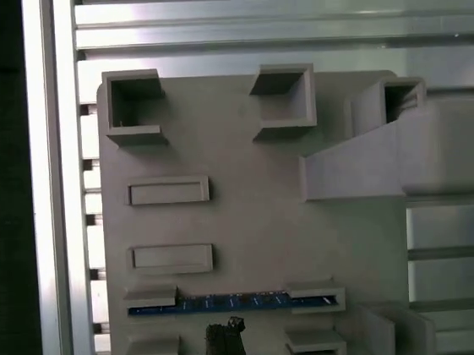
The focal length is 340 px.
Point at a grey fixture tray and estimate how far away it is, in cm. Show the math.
Position in the image: (217, 221)
Endpoints: (103, 222), (404, 210)
Size in pixels = sqrt((404 - 103)^2 + (222 - 210)^2) = 301 px
Physical size: about 21.6 cm
Depth = focal length * physical size / size in pixels = 340 * 21.6 / 301 = 24.4 cm
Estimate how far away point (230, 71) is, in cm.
24.0
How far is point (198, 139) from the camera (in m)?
0.23
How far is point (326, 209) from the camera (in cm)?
23.8
